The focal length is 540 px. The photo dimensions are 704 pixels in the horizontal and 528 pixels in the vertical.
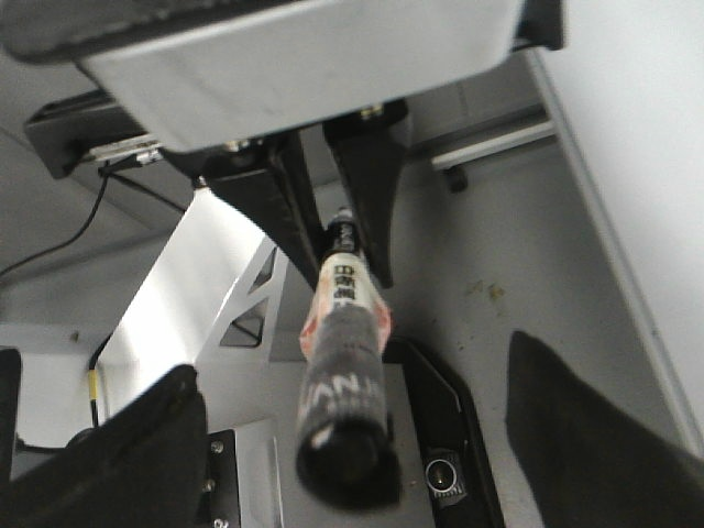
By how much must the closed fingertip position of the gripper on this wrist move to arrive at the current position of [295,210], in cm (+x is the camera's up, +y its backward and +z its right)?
(4.5, -5.9, -2.0)

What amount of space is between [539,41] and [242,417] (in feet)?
1.673

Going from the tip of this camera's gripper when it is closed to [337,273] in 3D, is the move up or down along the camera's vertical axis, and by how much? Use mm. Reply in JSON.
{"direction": "up", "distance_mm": 25}

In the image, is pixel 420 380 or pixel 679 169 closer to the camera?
pixel 679 169

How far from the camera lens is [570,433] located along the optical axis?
8.9cm

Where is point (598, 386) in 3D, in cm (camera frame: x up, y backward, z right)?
(-25.0, -100.7, 46.2)

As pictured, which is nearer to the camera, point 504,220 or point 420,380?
point 420,380

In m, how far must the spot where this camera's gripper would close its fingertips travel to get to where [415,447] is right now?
0.854

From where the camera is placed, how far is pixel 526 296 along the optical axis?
1.117 meters

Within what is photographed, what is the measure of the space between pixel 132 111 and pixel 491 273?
1129mm

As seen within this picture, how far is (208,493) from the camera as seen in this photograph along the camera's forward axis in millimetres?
388

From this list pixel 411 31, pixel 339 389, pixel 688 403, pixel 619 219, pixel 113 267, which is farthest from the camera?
pixel 113 267

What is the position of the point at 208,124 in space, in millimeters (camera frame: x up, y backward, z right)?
(21, -91, -23)

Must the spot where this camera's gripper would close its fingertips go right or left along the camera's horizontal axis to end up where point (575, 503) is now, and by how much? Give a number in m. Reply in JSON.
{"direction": "right", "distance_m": 0.033}

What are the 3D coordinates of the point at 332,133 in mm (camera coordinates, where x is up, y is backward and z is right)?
(34, -158, -5)

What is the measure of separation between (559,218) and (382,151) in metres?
1.089

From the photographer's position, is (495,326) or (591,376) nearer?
(591,376)

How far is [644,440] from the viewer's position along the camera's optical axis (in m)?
0.079

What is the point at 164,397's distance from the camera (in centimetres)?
9.5

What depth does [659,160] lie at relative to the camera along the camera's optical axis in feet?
1.334

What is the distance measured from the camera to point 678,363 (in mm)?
393

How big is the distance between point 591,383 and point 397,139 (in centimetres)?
99.9

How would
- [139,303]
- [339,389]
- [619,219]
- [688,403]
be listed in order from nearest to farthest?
1. [339,389]
2. [688,403]
3. [619,219]
4. [139,303]

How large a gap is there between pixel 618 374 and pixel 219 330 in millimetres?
785

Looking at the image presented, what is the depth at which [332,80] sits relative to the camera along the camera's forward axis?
86 millimetres

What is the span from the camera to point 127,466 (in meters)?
0.080

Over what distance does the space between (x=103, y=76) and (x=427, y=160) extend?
125.2cm
